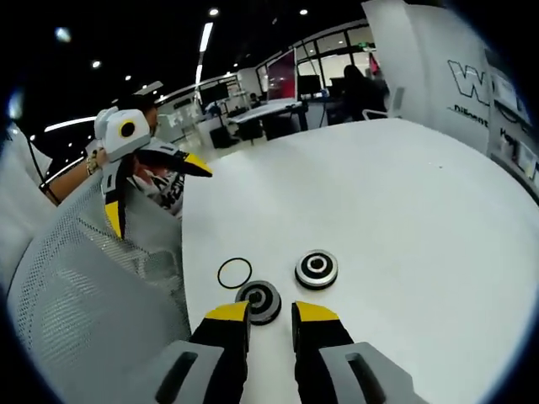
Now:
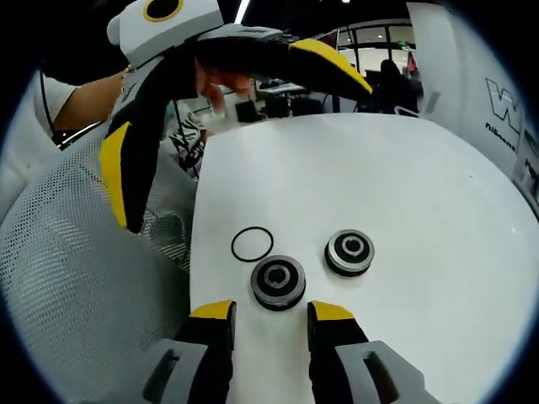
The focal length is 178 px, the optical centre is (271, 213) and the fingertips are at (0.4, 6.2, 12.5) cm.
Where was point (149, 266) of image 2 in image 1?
[150, 300]
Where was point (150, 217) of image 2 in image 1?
[142, 254]
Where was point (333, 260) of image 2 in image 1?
[302, 279]
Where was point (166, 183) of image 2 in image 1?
[152, 222]
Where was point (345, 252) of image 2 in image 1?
[311, 271]
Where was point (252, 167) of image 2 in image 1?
[227, 201]
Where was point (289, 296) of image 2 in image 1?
[266, 313]
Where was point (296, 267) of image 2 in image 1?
[270, 289]
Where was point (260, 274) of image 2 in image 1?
[242, 298]
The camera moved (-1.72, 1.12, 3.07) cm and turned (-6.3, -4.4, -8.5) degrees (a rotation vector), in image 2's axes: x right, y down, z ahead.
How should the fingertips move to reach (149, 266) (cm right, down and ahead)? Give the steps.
Same point in image 1: (150, 300)
Lens distortion: too large to triangulate
Depth ≈ 14.9 cm
Right of the camera ≈ -12.8 cm
Down from the camera ≈ 5.5 cm
From the fingertips = (right, down, depth) - fingertips = (-12.8, 5.5, 14.9) - (0.4, 6.2, 12.5) = (-13.2, -0.7, 2.4) cm
Is that point where the fingertips would close? no
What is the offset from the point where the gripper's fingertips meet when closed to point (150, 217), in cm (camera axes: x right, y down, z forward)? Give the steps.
Same point in image 1: (142, 254)
Lens distortion: too large to triangulate
Depth ≈ 18.1 cm
Right of the camera ≈ -14.8 cm
Down from the camera ≈ 0.5 cm
From the fingertips = (right, down, depth) - fingertips = (-14.8, 0.5, 18.1) - (0.4, 6.2, 12.5) = (-15.2, -5.7, 5.6) cm
Is that point where the fingertips would close? no
